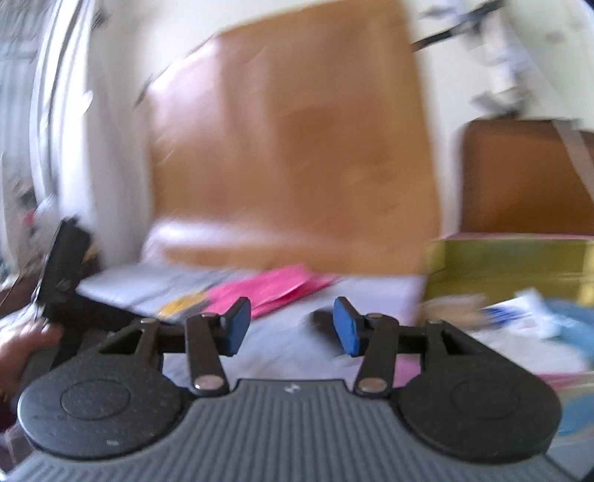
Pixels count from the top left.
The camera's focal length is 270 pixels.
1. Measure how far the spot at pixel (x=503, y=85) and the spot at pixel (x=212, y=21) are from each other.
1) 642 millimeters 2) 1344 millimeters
1)
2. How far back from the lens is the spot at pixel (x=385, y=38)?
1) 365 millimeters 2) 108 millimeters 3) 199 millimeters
1)
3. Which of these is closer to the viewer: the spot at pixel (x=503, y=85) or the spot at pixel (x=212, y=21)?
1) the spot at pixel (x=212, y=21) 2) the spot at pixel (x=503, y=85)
2)
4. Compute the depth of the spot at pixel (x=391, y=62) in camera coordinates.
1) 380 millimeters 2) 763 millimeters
1)
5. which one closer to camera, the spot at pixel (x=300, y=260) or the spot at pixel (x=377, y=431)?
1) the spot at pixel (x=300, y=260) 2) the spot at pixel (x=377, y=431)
2)
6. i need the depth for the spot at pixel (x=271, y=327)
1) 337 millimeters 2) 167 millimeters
1)
